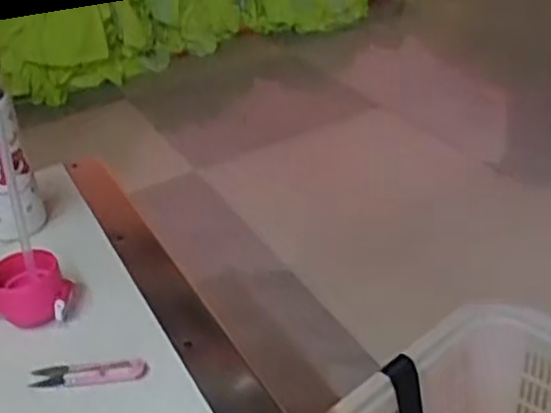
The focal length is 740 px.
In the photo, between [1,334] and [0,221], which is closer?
[1,334]

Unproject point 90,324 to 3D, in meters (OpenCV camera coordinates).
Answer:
(-0.175, 0.111, 0.690)

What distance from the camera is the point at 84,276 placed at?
2.353 ft

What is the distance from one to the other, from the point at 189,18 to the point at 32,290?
219.0cm

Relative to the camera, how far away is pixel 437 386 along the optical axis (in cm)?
129.3

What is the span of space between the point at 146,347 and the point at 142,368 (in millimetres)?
24

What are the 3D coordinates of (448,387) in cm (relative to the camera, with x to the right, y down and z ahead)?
(30.2, 31.7, 130.4)

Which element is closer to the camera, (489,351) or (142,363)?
(142,363)

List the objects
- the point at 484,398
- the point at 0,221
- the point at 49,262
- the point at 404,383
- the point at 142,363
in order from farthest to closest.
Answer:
1. the point at 484,398
2. the point at 404,383
3. the point at 0,221
4. the point at 49,262
5. the point at 142,363

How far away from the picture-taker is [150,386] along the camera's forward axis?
61.2cm

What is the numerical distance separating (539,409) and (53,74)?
215.8 cm

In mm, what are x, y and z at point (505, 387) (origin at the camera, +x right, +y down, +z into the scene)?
(413, 327, 1347)

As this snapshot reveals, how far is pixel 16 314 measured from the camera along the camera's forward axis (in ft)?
2.22

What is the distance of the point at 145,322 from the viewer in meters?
0.67

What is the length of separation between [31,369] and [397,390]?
27.91 inches

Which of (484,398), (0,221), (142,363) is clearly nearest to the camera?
(142,363)

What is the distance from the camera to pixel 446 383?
1297 mm

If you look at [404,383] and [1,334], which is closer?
[1,334]

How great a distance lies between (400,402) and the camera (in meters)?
1.23

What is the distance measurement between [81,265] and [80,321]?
59 mm

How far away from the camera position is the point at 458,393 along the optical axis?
1316mm

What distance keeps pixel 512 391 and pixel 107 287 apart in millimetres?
910

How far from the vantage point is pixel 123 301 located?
695mm
